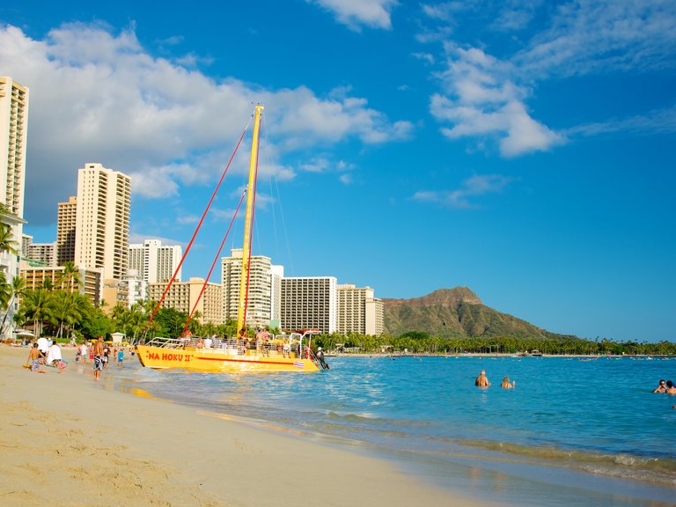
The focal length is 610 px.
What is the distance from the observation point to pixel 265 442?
10.9 meters

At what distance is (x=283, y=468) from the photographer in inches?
330

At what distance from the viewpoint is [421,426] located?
1628 cm

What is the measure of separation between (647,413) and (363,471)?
17.5m

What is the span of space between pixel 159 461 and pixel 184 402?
12456 mm

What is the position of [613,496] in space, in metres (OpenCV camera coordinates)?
(3.81, 3.36, 8.38)

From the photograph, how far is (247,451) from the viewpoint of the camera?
9494mm

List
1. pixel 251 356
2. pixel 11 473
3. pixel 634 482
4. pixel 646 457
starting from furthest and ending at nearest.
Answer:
pixel 251 356 → pixel 646 457 → pixel 634 482 → pixel 11 473

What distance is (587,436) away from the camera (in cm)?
1526

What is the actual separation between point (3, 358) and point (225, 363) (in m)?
13.8

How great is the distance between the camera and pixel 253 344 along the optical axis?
40.8 meters

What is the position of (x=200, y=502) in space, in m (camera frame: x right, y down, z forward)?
(-1.34, 2.41, 5.88)

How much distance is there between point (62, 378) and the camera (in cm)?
2530

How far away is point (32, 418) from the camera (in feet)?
32.8

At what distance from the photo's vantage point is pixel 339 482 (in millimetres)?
7855

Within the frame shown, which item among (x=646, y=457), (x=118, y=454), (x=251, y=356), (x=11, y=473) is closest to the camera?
(x=11, y=473)

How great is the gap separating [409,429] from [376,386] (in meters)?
21.7

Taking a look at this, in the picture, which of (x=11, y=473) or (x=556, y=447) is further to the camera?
(x=556, y=447)

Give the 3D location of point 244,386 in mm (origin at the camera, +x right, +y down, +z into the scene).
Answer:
(-4528, 6445, 29318)

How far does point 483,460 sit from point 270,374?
30.2 metres

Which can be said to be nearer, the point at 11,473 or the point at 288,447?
the point at 11,473

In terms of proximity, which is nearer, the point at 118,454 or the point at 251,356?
the point at 118,454

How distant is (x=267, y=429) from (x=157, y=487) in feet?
23.9
